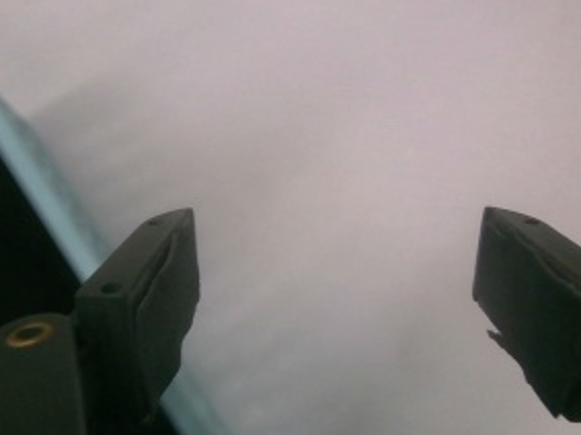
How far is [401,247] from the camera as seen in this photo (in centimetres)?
21.6

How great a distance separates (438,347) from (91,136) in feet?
0.631

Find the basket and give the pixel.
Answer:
(64,206)

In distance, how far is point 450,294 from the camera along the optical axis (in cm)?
21.2

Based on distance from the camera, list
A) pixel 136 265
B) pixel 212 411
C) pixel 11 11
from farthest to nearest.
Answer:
1. pixel 11 11
2. pixel 212 411
3. pixel 136 265

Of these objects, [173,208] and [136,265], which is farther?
[173,208]

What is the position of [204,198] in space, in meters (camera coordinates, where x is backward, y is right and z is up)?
(-0.212, -0.041, 0.009)

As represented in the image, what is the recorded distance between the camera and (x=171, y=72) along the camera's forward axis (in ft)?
0.744

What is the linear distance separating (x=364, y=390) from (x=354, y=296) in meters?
0.041

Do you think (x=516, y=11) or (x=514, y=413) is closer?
(x=514, y=413)

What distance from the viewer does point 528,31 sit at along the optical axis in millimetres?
253

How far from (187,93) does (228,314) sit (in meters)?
0.112

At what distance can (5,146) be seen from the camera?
125 mm

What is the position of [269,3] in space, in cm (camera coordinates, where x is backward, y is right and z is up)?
(-24.2, -1.1, 11.8)

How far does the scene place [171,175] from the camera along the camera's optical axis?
214 millimetres

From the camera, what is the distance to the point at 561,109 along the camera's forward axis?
24.2 cm

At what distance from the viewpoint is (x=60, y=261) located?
196 mm
